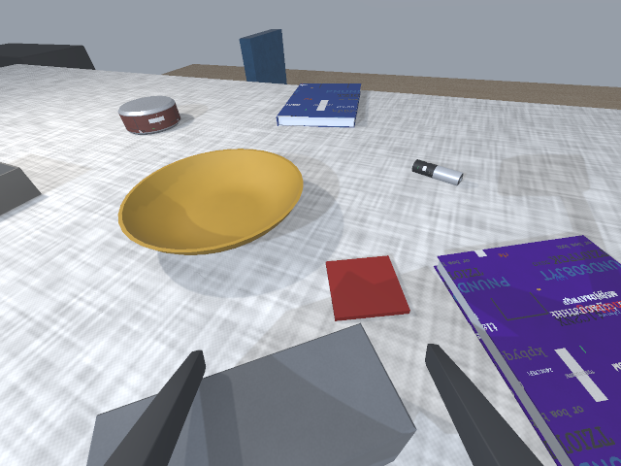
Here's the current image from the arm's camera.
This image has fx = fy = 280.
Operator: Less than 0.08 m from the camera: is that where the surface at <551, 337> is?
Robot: No
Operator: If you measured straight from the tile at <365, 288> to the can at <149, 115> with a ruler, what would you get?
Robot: 418 mm
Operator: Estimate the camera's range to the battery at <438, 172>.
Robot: 297 mm
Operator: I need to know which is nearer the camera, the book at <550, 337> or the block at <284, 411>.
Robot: The block
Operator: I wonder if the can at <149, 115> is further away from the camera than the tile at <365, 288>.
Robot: Yes
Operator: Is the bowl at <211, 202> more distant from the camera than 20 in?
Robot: No
